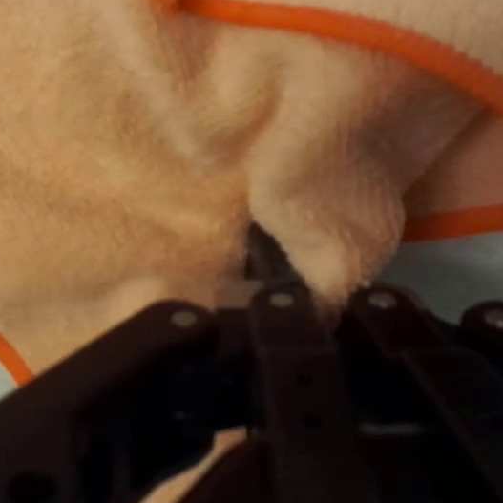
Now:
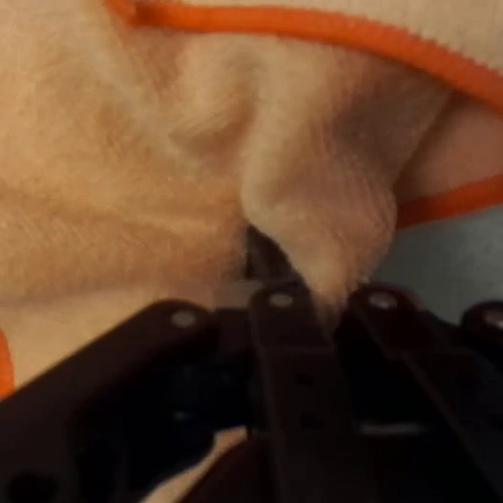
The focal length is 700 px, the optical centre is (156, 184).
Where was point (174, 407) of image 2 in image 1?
on the gripper
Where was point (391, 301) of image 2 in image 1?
on the gripper
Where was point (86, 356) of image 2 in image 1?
on the gripper
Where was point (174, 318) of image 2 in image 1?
on the gripper
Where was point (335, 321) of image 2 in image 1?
on the gripper
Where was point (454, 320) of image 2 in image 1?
on the gripper
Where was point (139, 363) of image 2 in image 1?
on the gripper
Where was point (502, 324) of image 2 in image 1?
on the gripper
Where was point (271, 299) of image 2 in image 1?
on the gripper
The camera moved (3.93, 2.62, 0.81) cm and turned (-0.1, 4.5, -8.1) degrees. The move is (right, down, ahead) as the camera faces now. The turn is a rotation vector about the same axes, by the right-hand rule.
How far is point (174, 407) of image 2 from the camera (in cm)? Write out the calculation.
Match in image 1: it moves with the camera, so can't triangulate
Depth ≈ 12.1 cm
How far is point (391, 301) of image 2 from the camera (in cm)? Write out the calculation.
Match in image 1: it moves with the camera, so can't triangulate
Depth ≈ 12.7 cm
